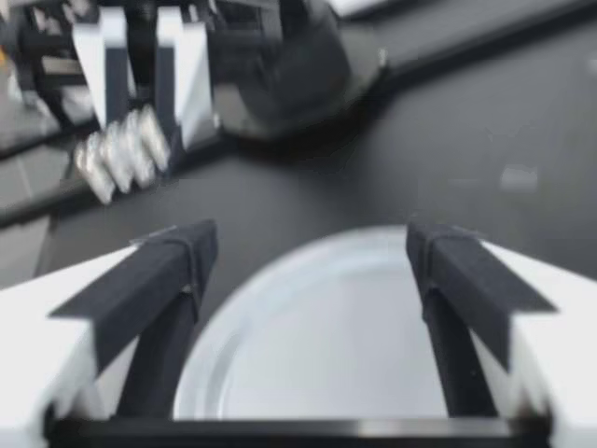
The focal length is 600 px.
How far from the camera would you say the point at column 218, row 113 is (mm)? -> Its depth is about 671 millimeters.
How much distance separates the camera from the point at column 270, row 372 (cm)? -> It's roughly 41.7 centimeters from the lens.
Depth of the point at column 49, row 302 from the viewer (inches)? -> Somewhere near 2.9 inches.
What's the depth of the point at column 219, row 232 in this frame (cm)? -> Depth: 55.7 centimeters.
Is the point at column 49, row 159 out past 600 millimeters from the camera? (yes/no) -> Yes
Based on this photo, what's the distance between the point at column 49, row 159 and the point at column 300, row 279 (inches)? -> Roughly 19.6 inches in a straight line.
